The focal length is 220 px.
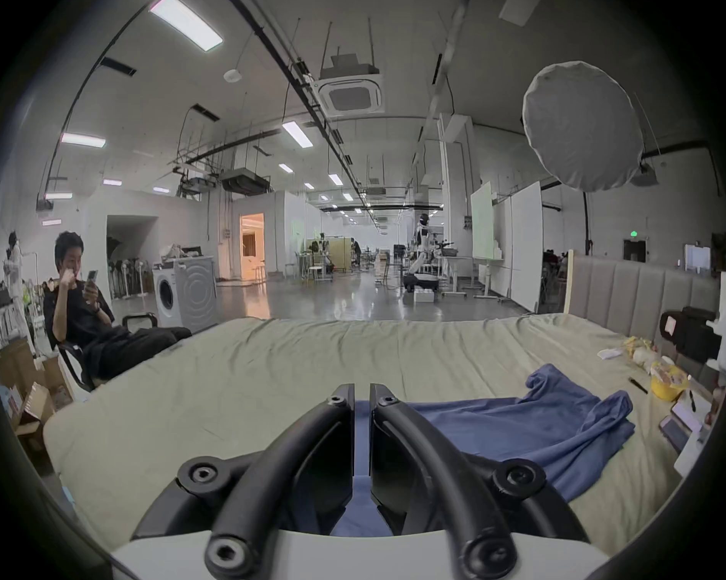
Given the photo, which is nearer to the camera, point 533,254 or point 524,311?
point 533,254

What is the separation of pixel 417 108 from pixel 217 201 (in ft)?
22.532

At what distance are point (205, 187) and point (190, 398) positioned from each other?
7980mm

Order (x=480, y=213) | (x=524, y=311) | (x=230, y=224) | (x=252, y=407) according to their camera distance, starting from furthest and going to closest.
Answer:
1. (x=230, y=224)
2. (x=480, y=213)
3. (x=524, y=311)
4. (x=252, y=407)

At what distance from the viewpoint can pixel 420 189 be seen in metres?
7.013

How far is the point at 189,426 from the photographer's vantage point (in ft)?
0.978

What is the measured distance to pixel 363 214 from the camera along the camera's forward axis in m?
7.337

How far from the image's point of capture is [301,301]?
3980 mm

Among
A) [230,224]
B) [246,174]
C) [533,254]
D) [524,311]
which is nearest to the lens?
[533,254]

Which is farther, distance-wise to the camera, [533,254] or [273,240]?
[273,240]

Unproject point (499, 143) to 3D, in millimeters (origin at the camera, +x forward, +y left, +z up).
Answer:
(5363, -4648, 4981)

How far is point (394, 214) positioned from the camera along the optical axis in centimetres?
722.1

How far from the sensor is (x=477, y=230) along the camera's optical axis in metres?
3.943

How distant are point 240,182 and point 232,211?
1517mm

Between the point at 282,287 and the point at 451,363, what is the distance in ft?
17.431

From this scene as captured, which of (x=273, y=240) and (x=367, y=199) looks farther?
(x=367, y=199)

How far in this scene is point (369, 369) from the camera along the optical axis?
596 mm

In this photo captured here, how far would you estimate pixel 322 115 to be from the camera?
11.884ft

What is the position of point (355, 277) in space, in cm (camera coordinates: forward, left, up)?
(650.7, 21.1, 37.8)

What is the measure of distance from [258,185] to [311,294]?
454.7 centimetres

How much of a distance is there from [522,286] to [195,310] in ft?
13.967

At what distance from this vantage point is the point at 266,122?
14.381 feet

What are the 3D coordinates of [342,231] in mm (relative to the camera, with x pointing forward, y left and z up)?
(7505, 721, 2057)
